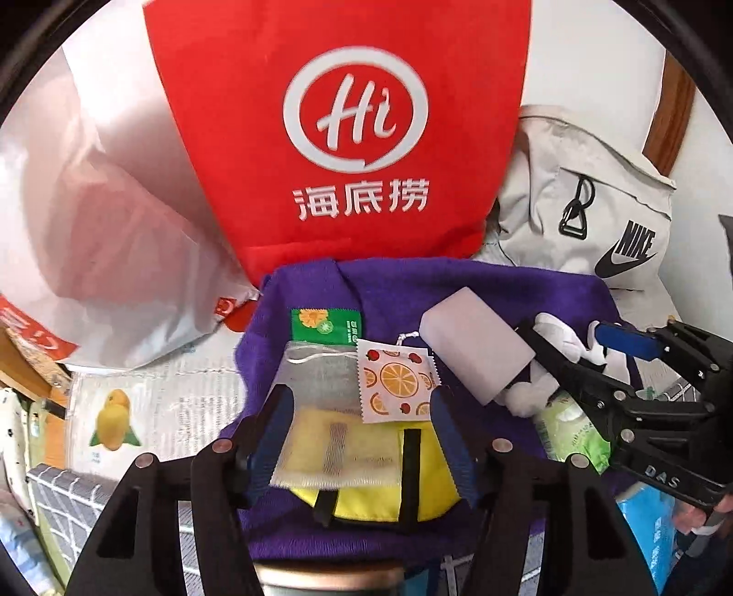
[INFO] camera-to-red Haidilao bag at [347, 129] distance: 14.1 centimeters.
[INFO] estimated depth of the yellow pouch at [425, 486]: 14.1 centimeters.
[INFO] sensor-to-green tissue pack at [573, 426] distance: 15.3 centimeters.
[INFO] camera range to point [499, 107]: 12.8 centimeters.
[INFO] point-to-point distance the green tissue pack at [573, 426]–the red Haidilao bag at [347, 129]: 25.4 centimeters.
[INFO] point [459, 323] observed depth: 19.8 centimeters.
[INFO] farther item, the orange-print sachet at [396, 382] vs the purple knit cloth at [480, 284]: The purple knit cloth.
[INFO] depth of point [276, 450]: 8.6 centimeters.
